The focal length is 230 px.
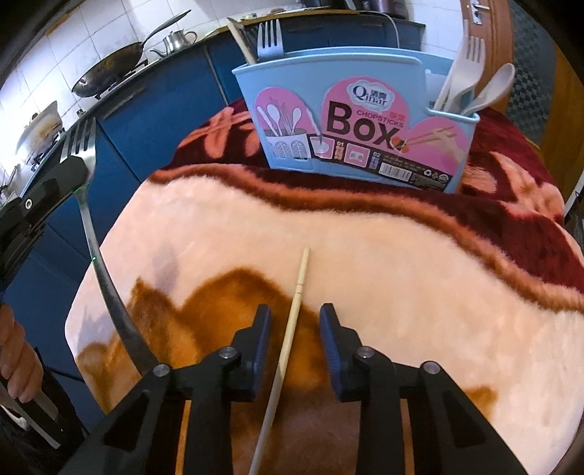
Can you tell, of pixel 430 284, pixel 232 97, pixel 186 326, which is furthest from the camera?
pixel 232 97

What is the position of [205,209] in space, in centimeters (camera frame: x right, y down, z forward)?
(-8.1, -4.2, 19.6)

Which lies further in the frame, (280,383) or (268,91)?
(268,91)

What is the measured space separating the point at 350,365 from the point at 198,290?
119 mm

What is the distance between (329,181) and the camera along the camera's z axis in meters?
0.180

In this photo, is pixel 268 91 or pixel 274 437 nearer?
pixel 274 437

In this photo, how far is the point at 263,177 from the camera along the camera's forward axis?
0.663 ft

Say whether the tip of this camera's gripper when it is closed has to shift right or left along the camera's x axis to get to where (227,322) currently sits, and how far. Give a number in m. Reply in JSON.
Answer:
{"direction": "left", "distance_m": 0.042}

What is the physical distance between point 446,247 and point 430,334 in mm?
60

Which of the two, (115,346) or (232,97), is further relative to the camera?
(232,97)

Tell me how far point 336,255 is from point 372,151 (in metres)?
0.085

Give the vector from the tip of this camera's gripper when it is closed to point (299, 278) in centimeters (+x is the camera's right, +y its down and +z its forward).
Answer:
(0.3, -2.2, 0.3)

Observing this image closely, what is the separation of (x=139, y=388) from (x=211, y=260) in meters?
0.116

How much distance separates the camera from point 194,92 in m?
0.501

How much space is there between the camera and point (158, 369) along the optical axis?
0.064 m

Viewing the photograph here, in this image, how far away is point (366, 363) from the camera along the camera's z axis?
7.2 centimetres

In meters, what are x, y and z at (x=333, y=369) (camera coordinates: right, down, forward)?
(0.016, 0.046, 0.079)

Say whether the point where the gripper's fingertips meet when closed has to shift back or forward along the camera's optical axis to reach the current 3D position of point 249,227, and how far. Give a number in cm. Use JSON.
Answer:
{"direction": "forward", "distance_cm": 4.1}

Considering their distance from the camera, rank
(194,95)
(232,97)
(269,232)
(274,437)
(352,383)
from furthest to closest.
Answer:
1. (232,97)
2. (194,95)
3. (269,232)
4. (274,437)
5. (352,383)

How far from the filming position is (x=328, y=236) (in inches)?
5.87

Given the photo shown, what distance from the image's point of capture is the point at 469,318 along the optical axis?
0.096 m

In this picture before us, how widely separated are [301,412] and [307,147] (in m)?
0.186

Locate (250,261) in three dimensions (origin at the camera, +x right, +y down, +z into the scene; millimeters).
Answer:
(-29, 6, 153)

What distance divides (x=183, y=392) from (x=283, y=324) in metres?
0.071

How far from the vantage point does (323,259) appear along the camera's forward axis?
0.141 m

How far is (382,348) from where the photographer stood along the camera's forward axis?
10.4 cm

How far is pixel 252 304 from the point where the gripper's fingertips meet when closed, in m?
0.027
